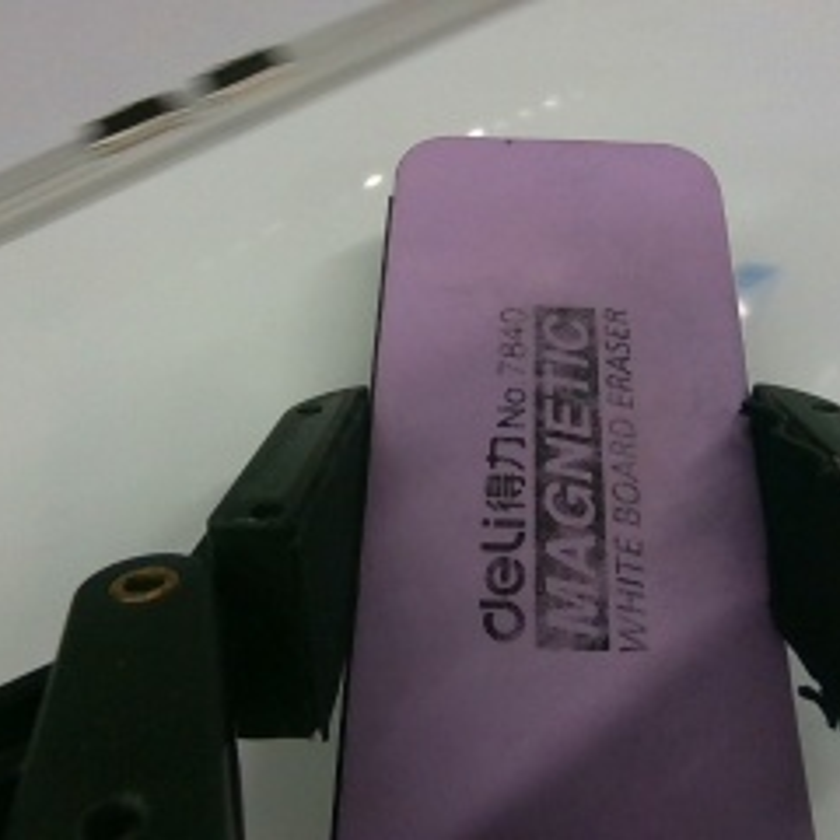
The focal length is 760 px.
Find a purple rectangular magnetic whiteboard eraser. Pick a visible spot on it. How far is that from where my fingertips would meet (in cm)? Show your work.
Where the fingertips would meet: at (551, 471), depth ~ 11.4 cm
Purple rectangular magnetic whiteboard eraser: at (572, 712), depth ~ 7.7 cm
Forward = object depth - fingertip depth = 7.7 - 11.4 = -3.7 cm
Right of the fingertips ~ -0.1 cm
Down from the fingertips ~ 2.2 cm
Distance = sqrt(forward**2 + right**2 + down**2) = sqrt((-3.7)**2 + (-0.1)**2 + 2.2**2) = 4.3 cm
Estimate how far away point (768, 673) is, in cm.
8.0
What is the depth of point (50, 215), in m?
0.157
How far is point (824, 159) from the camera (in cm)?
15.6
